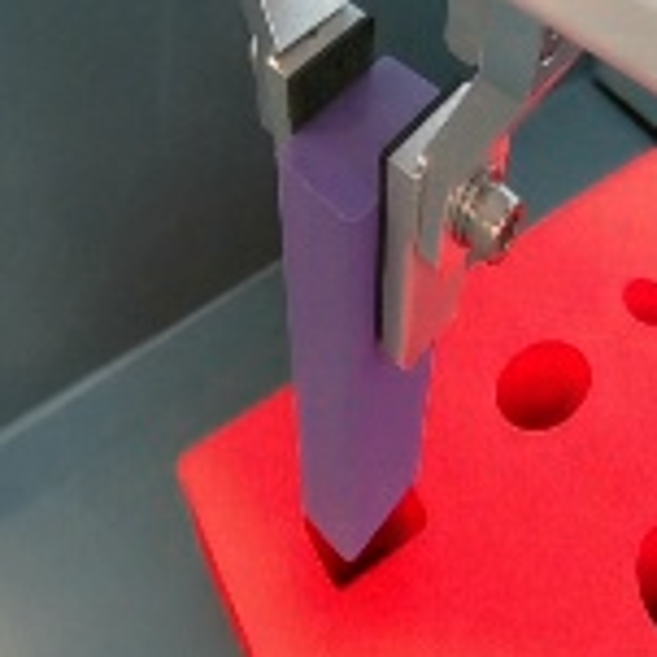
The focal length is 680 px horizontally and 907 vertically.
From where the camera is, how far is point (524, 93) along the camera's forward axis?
0.103 meters

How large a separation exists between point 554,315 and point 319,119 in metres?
0.150

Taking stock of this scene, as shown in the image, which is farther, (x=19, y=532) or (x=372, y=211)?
(x=19, y=532)

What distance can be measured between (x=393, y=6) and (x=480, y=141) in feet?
0.782

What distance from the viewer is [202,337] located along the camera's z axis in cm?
32.2

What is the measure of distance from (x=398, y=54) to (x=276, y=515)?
20.0cm

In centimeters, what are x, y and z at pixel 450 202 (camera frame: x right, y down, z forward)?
(2.1, -1.6, 11.7)

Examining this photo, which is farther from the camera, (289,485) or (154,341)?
(154,341)

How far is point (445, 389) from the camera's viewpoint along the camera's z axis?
9.45 inches

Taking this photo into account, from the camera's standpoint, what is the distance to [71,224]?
284 millimetres

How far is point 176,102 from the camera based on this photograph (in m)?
0.291

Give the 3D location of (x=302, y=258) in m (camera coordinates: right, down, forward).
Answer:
(-0.005, -0.010, 0.141)

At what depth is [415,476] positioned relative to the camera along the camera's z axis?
22.2 cm

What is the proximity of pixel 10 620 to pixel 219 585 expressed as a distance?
90 millimetres

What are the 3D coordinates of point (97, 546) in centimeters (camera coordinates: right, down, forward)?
(-9.3, 6.6, 26.9)

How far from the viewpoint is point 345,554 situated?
0.637ft

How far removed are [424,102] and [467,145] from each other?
2.8cm

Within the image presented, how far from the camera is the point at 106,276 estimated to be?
30.0cm

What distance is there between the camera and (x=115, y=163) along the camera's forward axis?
0.286 meters

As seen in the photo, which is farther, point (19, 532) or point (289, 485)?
point (19, 532)

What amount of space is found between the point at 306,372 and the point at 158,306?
173mm

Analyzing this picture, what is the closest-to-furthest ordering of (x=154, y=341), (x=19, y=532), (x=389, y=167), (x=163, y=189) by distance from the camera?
1. (x=389, y=167)
2. (x=19, y=532)
3. (x=163, y=189)
4. (x=154, y=341)

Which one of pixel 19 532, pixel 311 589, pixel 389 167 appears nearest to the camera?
pixel 389 167
